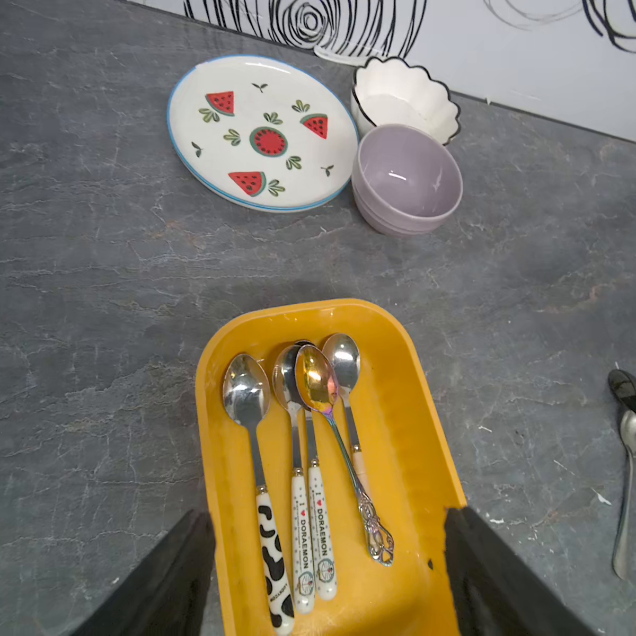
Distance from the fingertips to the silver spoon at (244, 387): 198 millimeters.
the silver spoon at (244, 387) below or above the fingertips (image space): Above.
